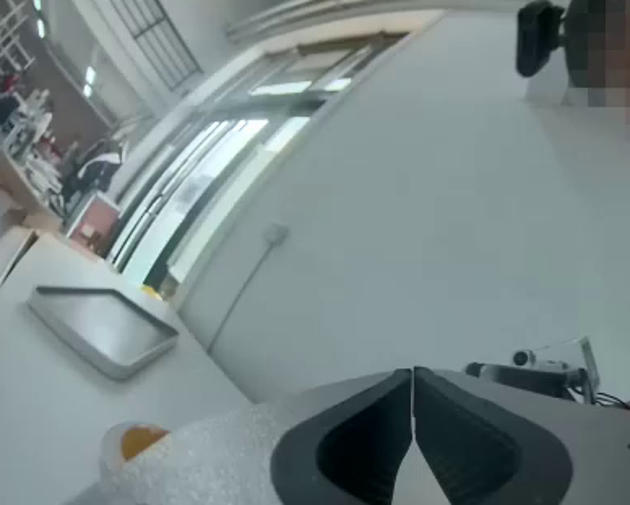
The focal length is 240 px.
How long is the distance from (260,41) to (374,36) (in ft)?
7.00

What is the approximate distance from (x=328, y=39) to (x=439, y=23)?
6.147ft

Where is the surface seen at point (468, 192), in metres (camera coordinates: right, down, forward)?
(0.554, -0.230, 0.765)

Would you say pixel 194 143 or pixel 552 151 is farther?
pixel 194 143

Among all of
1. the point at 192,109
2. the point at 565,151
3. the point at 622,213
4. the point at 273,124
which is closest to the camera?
the point at 622,213

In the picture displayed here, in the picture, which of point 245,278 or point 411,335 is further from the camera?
point 245,278

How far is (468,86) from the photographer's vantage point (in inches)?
41.75

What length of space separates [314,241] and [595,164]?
4.050 ft

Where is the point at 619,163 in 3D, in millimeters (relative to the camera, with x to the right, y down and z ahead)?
(1211, -394, 458)

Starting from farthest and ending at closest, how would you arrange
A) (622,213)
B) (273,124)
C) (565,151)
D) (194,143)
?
(194,143) → (273,124) → (565,151) → (622,213)

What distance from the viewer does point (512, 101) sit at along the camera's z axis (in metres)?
0.87

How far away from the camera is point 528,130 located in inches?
29.47

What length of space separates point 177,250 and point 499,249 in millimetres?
2166

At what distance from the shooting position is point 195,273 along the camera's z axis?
124.9cm

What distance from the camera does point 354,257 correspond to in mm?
872

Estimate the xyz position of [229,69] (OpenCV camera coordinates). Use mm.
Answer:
(-1708, -3138, 3880)

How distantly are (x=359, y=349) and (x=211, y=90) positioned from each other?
477.8 cm

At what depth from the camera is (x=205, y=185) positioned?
2295 millimetres

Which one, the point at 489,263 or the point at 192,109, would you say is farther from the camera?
the point at 192,109

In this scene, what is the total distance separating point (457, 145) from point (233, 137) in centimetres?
242.4

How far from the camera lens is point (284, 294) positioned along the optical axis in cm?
94.5

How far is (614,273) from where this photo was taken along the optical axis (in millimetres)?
376

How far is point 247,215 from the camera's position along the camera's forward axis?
4.227 feet
